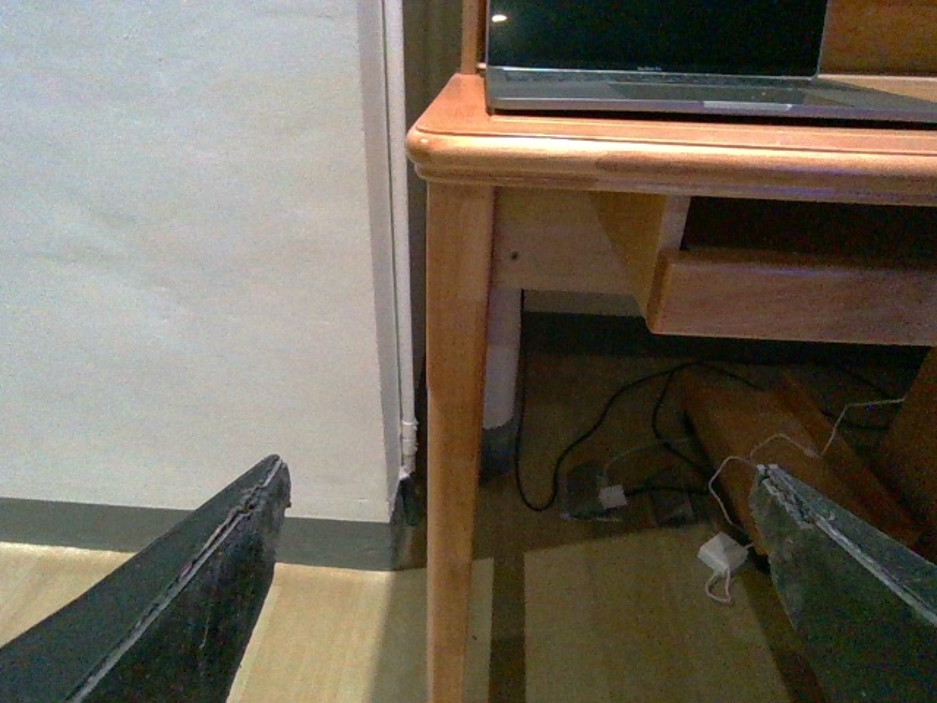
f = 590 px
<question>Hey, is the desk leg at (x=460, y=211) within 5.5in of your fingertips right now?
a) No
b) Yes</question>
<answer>a</answer>
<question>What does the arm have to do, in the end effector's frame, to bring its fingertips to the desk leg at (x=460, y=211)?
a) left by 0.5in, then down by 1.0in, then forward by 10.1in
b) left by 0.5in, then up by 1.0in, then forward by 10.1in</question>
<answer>a</answer>
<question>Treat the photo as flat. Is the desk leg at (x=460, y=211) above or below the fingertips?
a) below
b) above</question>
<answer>b</answer>
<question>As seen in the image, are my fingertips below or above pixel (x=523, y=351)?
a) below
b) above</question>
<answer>a</answer>
